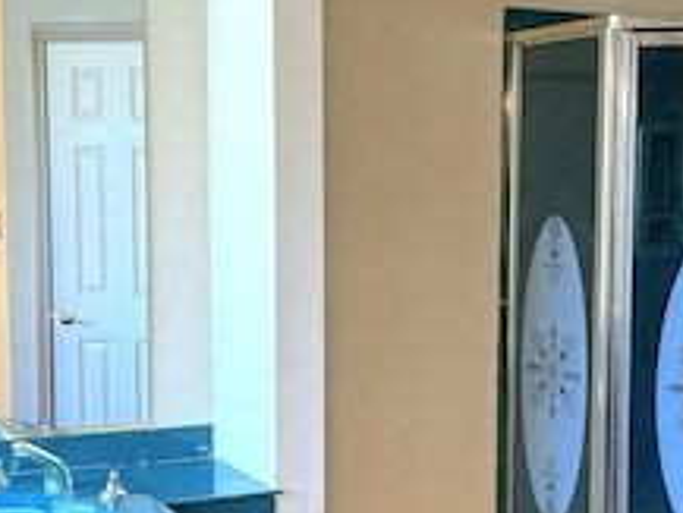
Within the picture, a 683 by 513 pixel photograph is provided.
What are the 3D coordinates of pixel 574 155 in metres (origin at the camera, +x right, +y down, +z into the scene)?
(0.63, -0.27, 3.59)

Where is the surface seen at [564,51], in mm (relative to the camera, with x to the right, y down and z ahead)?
(600, -547, 3576)

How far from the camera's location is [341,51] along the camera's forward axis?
345cm

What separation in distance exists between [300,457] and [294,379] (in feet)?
0.62

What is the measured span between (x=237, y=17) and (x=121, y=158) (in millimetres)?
467

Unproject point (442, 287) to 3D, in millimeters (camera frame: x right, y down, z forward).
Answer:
(274, 85, 3618)

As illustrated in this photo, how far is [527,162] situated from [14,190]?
1333 mm

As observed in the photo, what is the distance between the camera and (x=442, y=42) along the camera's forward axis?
11.7 ft

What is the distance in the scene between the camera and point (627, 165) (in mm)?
3453

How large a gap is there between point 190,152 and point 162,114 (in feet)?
0.37

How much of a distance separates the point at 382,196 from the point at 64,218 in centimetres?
80

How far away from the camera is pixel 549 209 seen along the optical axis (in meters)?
3.65

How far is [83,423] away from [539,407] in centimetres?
122

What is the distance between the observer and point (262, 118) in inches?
121

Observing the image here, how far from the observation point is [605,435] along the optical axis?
3477 millimetres

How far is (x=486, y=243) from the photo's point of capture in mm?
3677

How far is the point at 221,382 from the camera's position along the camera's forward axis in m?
3.36

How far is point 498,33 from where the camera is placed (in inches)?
143
